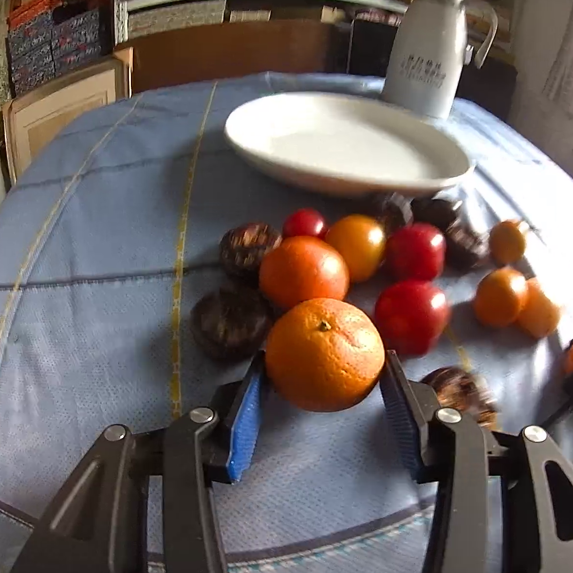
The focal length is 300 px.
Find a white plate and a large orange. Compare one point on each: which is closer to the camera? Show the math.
White plate: at (342, 144), depth ~ 30.7 cm
Large orange: at (323, 354), depth ~ 10.0 cm
Depths: 10.0 < 30.7
Answer: large orange
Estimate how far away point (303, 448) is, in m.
0.12
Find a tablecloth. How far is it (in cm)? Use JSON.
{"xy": [84, 267], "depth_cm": 16.7}
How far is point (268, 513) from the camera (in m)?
0.10
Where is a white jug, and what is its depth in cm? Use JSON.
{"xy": [431, 66], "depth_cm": 39.6}
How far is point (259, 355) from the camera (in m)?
0.12
